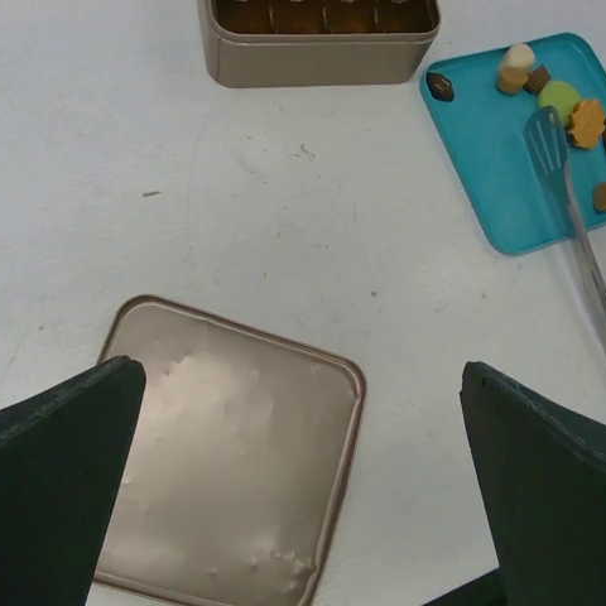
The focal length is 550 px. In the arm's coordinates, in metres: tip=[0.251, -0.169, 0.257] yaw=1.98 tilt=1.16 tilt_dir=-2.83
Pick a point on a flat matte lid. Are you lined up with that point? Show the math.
Flat matte lid: at (229, 469)
Spot straight below the gripper: (235, 422)
Error right in the image ≈ -0.002 m
Error up in the image ≈ -0.031 m
Image right, in the arm's axes = (cos(yaw), sin(yaw)) = (cos(1.98), sin(1.98)) = (-0.398, 0.917)
Image up, in the arm's axes = (-sin(yaw), cos(yaw)) = (-0.917, -0.398)
Move = error right × image right + error up × image up = -0.002 × (-0.398, 0.917) + (-0.031) × (-0.917, -0.398) = (0.029, 0.011) m
Target = tip + move = (0.251, -0.169) + (0.029, 0.011) = (0.280, -0.158) m
Length of the move = √(0.029² + 0.011²) = 0.031 m
Lined up (within 0.02 m)? 0.031 ≥ 0.02, so no
